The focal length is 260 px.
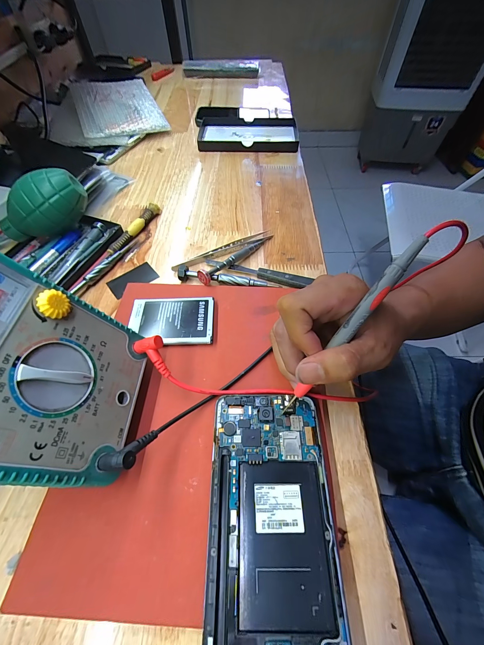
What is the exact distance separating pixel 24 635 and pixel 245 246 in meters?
0.34

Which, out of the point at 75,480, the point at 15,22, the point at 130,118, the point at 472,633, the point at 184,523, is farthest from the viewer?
the point at 15,22

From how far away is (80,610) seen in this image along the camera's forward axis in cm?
14.6

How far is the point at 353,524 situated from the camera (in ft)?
0.56

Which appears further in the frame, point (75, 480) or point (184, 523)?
point (184, 523)

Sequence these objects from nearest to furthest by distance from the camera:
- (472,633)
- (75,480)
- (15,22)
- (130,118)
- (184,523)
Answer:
(75,480) < (184,523) < (472,633) < (130,118) < (15,22)

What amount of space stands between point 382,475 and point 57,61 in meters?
1.15

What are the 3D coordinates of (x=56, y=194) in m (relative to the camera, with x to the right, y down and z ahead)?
(-0.194, -0.134, 0.271)

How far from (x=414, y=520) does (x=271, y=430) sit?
263 mm

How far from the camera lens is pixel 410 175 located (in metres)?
1.94

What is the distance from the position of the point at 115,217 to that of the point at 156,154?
180mm

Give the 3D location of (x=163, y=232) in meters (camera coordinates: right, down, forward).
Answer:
(-0.104, -0.118, 0.339)

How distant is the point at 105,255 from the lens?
304mm

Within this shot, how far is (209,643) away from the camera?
13.5 centimetres

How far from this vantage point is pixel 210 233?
13.18 inches

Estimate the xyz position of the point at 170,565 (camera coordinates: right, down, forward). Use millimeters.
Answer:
(-43, 146, 155)

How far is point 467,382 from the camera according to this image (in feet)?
1.22

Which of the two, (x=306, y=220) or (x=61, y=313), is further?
(x=306, y=220)

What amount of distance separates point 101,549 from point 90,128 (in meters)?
0.60

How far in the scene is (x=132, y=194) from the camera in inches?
15.35

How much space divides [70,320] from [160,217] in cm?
23.9

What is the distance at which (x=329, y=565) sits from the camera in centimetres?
15.3

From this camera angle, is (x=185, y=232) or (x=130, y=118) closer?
(x=185, y=232)
